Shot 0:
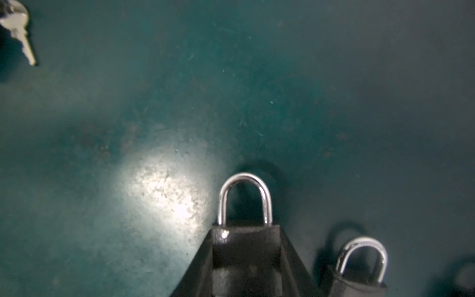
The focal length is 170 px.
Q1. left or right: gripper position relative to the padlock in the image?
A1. left

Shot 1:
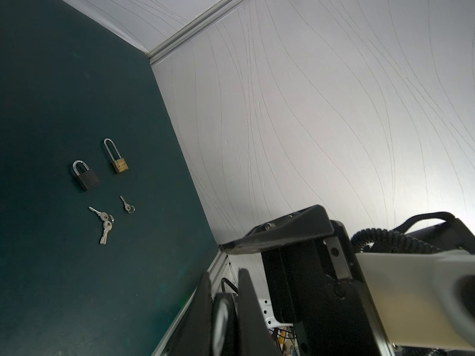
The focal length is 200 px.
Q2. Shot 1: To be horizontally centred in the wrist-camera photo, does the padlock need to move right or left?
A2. right

